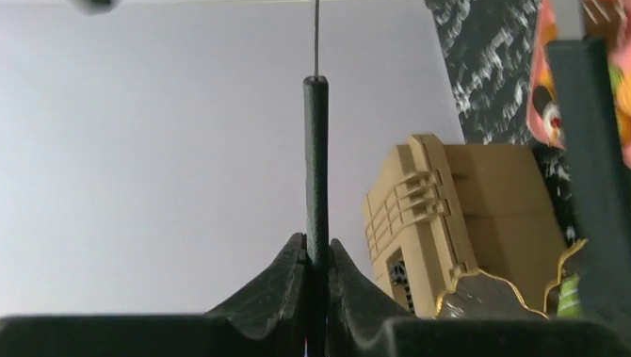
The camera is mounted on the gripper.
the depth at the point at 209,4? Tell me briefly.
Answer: The point at 209,4 sits 83.9 centimeters from the camera.
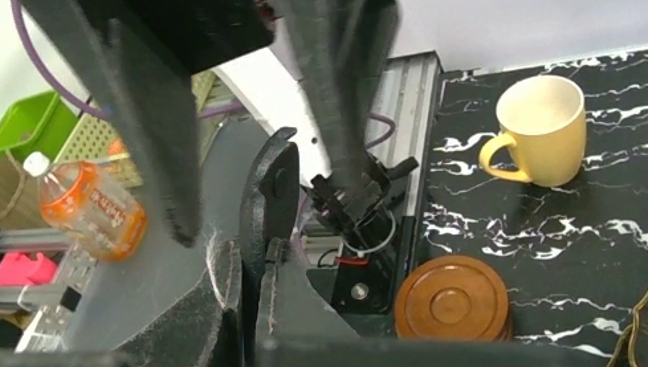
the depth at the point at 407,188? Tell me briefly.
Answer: The point at 407,188 sits 71.7 centimeters from the camera.
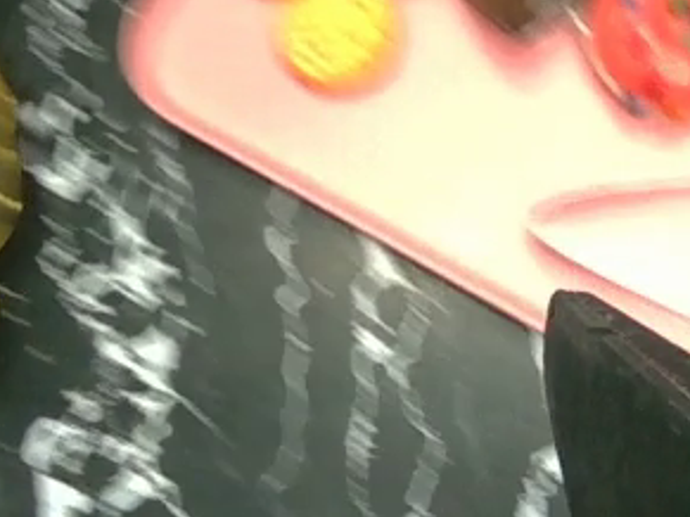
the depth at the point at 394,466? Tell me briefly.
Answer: The point at 394,466 sits 39.2 centimeters from the camera.
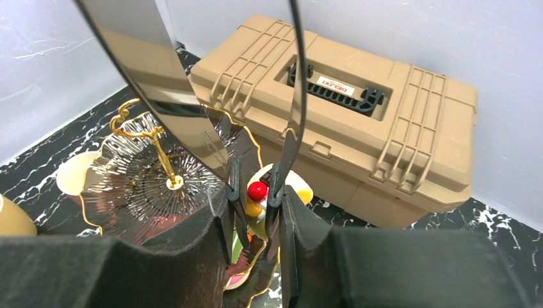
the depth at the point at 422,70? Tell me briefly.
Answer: The point at 422,70 sits 45.4 centimeters from the camera.
